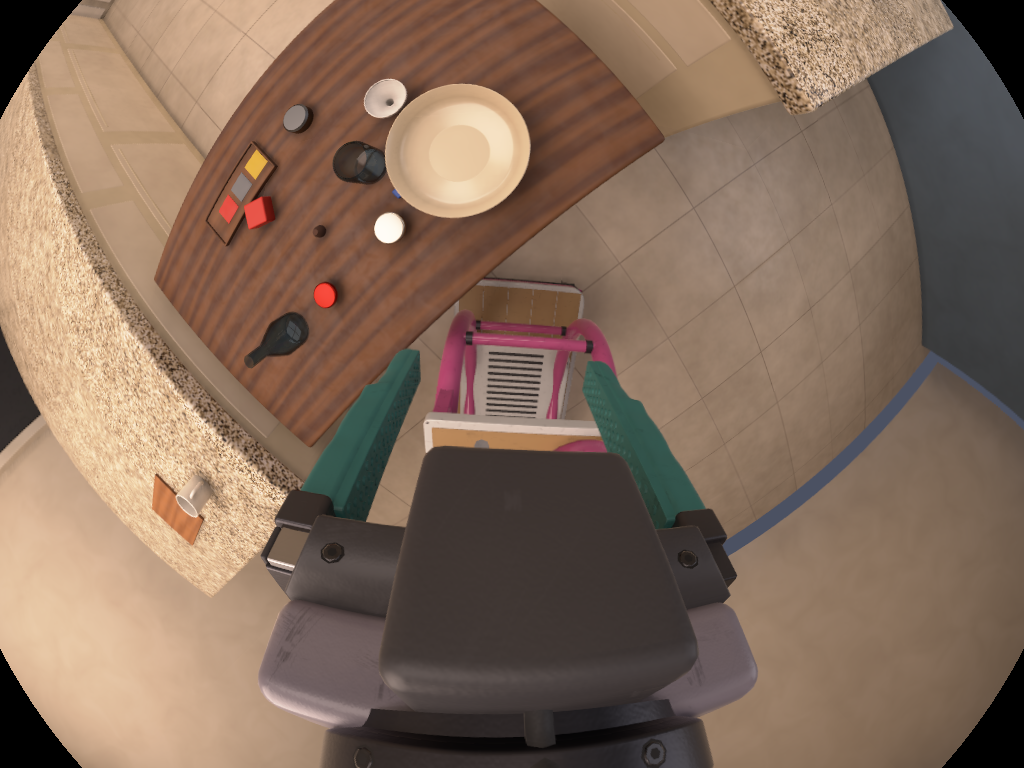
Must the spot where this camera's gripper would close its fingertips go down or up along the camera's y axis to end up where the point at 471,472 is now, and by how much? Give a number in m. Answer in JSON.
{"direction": "down", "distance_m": 0.018}

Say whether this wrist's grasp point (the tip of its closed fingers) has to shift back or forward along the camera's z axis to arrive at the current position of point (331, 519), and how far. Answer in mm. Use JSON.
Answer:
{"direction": "back", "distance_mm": 110}

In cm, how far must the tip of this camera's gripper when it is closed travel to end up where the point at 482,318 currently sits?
117.2

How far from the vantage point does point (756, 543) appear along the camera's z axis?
8.002 ft

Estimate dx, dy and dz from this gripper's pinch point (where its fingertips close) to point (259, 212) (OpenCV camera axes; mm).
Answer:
(-495, -332, 332)

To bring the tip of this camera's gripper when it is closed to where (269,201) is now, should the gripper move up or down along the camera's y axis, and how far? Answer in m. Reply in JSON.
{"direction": "up", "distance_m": 0.361}

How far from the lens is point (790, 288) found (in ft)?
4.63

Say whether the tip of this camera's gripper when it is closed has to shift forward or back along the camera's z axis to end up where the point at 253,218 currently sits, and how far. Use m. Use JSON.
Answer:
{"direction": "forward", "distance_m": 0.336}

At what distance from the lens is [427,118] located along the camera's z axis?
1.459 ft

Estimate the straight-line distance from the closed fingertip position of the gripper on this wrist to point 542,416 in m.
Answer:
1.27

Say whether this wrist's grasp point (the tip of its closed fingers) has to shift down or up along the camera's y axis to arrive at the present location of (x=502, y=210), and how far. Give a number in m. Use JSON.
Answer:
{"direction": "up", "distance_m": 0.302}

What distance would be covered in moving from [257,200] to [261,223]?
50mm

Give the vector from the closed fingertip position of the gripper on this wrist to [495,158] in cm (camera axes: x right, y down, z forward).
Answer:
(-2.3, -36.4, 32.0)

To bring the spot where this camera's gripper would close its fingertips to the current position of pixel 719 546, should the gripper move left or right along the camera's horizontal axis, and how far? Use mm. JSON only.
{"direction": "right", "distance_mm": 57}

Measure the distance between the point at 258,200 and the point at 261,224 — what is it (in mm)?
51

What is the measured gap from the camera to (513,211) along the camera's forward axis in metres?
0.57

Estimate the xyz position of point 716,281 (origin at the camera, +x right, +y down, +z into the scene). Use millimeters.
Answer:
(979, -491, 1416)

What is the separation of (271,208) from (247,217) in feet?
0.18

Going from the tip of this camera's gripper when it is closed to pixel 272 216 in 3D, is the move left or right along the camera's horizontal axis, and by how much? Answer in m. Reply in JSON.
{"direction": "left", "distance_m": 0.479}

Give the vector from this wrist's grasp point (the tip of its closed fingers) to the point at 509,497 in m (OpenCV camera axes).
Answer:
(0.004, 0.021, -0.127)
